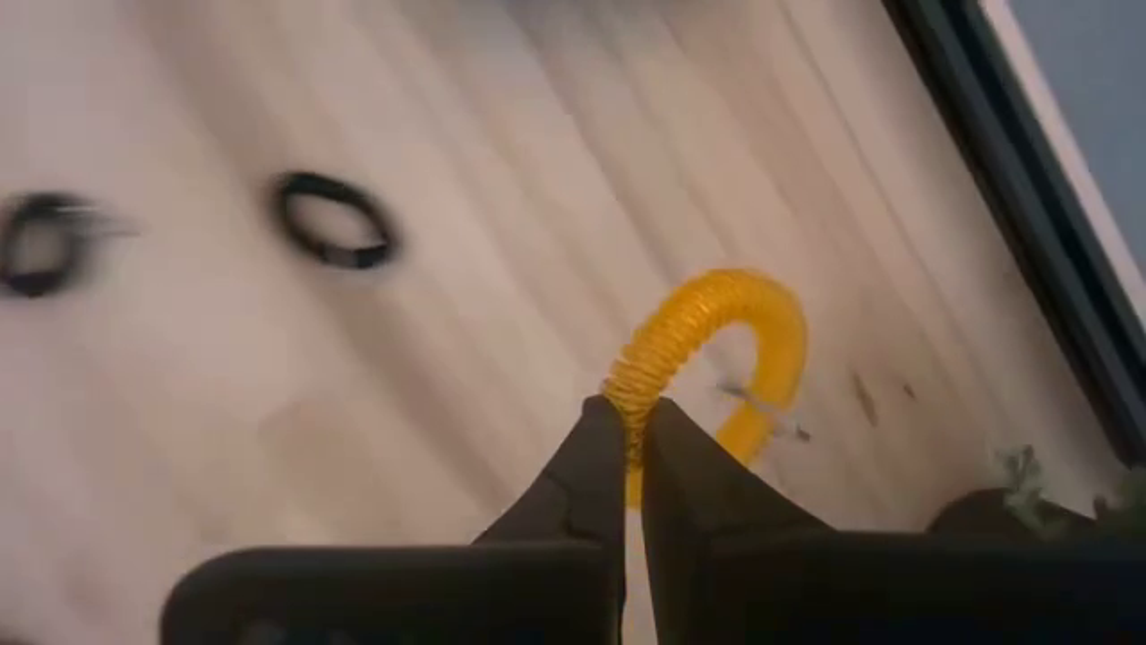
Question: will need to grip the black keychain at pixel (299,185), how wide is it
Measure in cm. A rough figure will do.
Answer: 4

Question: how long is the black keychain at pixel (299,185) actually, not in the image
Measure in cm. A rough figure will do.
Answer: 6

